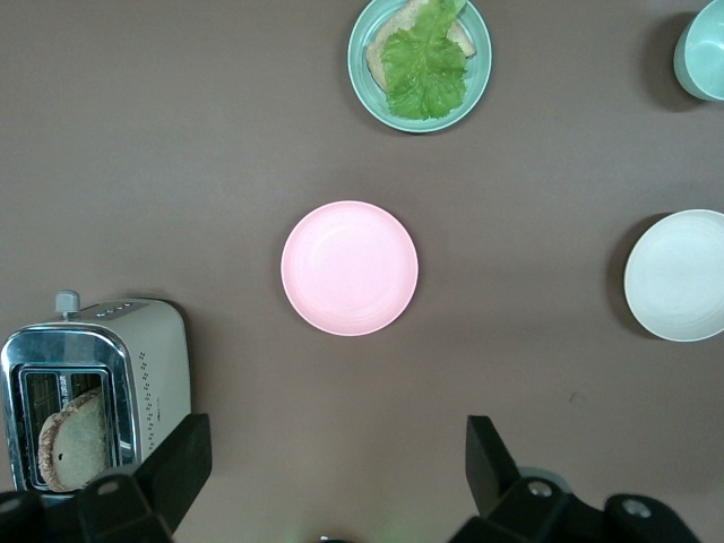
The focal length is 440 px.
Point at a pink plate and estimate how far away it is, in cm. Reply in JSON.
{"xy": [350, 268], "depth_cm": 65.6}
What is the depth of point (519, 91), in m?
0.622
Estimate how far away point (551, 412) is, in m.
0.687
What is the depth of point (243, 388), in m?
0.682
